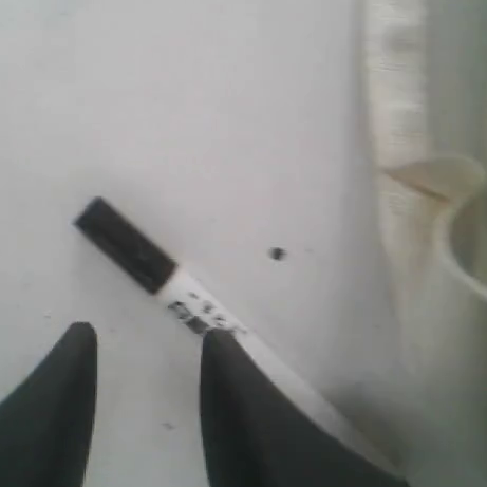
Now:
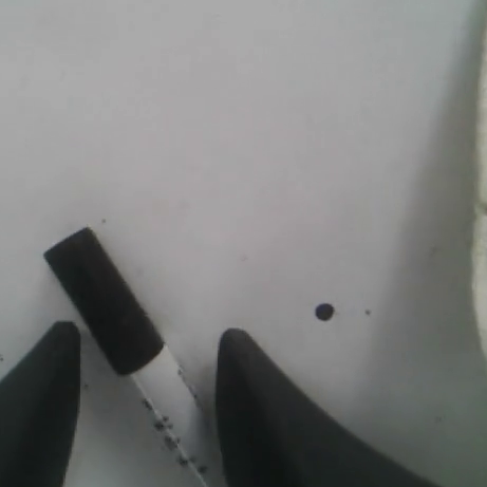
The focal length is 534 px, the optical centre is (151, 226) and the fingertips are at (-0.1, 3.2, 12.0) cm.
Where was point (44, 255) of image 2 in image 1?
[72, 222]
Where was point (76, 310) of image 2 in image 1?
[105, 256]
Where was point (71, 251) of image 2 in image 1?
[91, 217]
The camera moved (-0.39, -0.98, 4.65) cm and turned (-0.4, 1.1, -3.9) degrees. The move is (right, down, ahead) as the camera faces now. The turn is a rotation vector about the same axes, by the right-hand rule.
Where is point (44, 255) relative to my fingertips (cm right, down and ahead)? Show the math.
In image 1: (72, 222)
Lens distortion: small
Corrected for the turn = (72, 222) rotated by (0.4, -1.1, 3.9) degrees = (62, 213)
Shift in y = 213 − 255 = -42 px
Pixels from centre = 213 − 226 = -13 px
Depth = (focal length × move down − pixels from centre × move ahead) / shift = (534 × (-0.98) − (-13) × 4.65) / (-42) = (-523.32 − (-60.45)) / (-42) = -462.87 / (-42) = 11.0 cm
Right of the camera = (x − centre x) × depth / focal length = (44 − 151) × 11.0 / 534 = -2.2 cm
Down from the camera = (y − centre y) × depth / focal length = (255 − 226) × 11.0 / 534 = 0.6 cm
Offset = (right, down, depth) − fingertips = (-2.2, 0.6, 11.0) − (-0.1, 3.2, 12.0) = (-2.1, -2.6, -1.0) cm
Between the fingers? no
